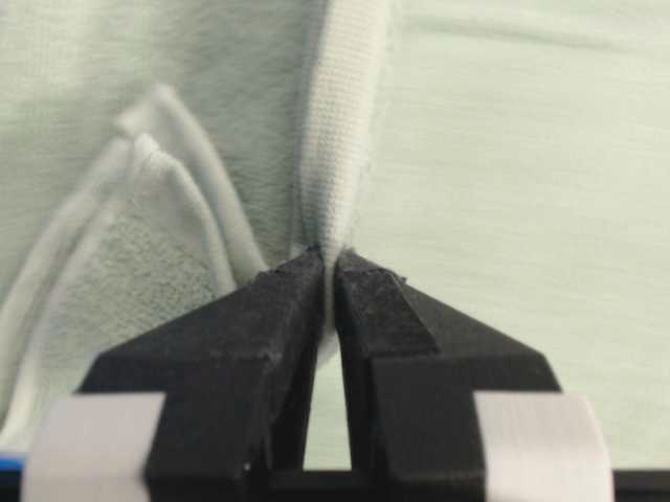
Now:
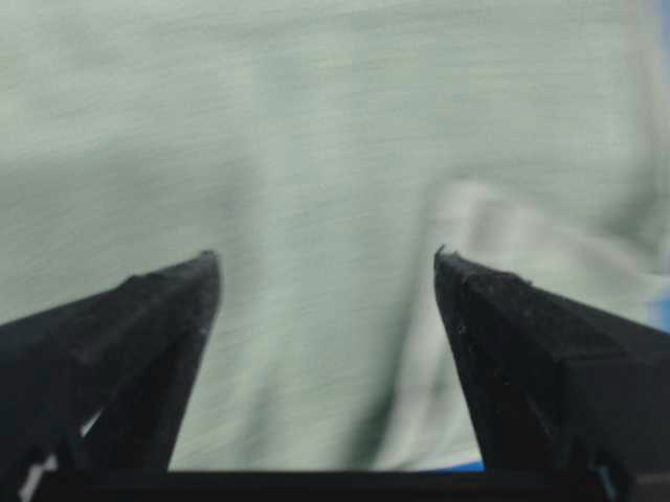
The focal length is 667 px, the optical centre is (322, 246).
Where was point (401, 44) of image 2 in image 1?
out of view
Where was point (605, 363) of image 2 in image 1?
on the gripper
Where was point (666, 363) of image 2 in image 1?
on the gripper
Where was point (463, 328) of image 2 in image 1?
on the gripper
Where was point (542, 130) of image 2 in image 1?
out of view
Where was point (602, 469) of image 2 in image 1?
on the gripper
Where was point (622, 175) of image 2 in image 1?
out of view
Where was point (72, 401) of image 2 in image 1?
on the gripper
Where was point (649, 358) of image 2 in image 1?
on the gripper
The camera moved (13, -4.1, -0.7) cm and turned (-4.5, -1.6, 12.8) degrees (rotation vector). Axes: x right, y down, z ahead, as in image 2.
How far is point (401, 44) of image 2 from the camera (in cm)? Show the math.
In image 1: out of view, so can't triangulate
Depth: about 24.4 cm
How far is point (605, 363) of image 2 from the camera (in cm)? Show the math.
In image 1: it moves with the camera, so can't triangulate
Depth: about 9.2 cm
